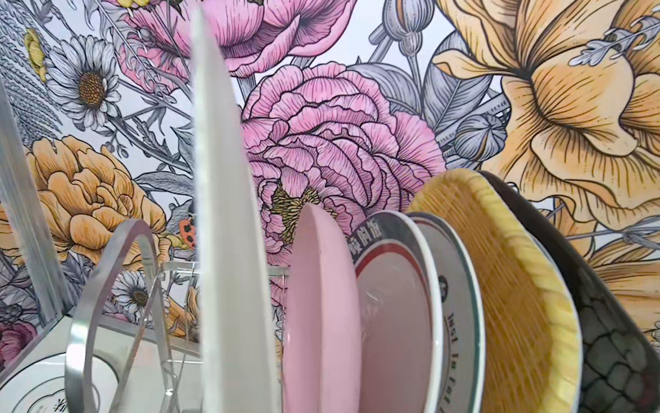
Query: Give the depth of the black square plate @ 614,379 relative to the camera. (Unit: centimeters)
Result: about 18.9 cm
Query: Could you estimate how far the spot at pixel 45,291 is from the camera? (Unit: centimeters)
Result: about 63.2 cm
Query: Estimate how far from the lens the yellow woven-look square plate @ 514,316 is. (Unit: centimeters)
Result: about 21.8 cm
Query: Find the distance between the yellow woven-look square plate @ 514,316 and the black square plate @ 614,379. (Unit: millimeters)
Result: about 45 mm
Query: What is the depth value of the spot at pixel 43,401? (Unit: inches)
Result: about 20.0 in
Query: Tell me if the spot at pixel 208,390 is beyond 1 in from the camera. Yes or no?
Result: yes
